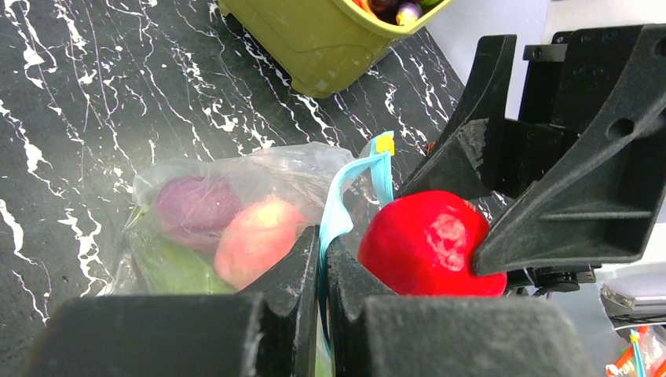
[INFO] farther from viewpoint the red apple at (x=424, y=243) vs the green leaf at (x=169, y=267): the green leaf
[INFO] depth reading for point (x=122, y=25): 395 mm
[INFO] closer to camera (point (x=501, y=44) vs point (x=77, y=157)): point (x=501, y=44)
